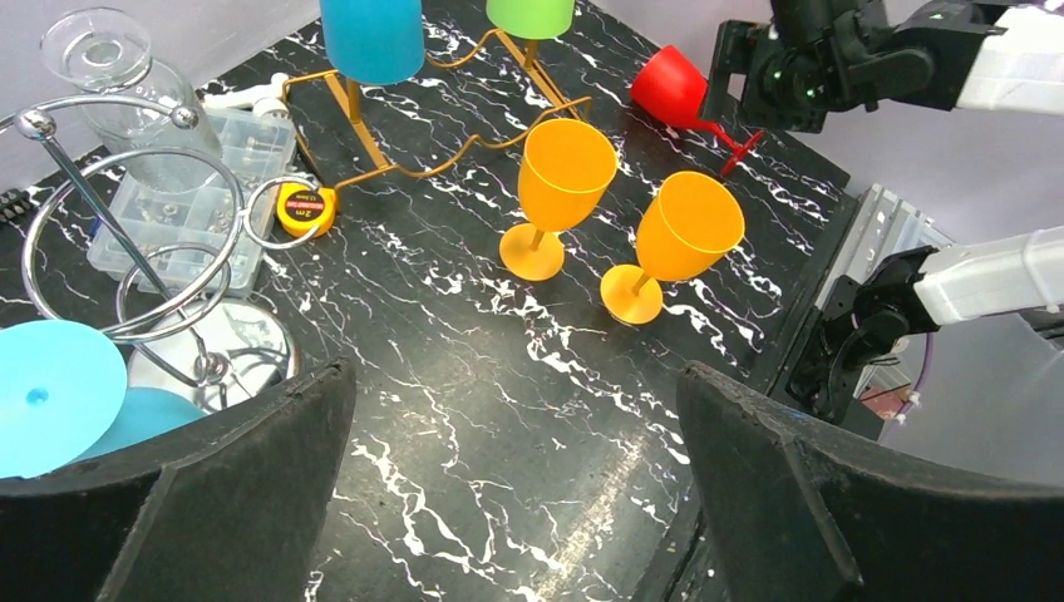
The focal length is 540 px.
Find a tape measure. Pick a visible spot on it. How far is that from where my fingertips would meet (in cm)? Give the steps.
Where the fingertips would meet: pixel (513, 370), depth ≈ 14.9 cm
Tape measure: pixel (304, 206), depth ≈ 56.2 cm
Forward = object depth - fingertip depth = 56.2 - 14.9 = 41.3 cm
Right of the fingertips ≈ -22.4 cm
Down from the fingertips ≈ -12.2 cm
Straight-line distance = √(forward² + right² + down²) = √(41.3² + (-22.4)² + (-12.2)²) = 48.5 cm
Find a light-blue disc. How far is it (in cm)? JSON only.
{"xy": [60, 360], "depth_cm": 25.2}
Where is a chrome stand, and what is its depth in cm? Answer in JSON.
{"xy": [216, 348], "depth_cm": 48.7}
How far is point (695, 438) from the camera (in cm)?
13.5
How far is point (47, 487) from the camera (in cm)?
6.1
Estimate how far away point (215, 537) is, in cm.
8.3
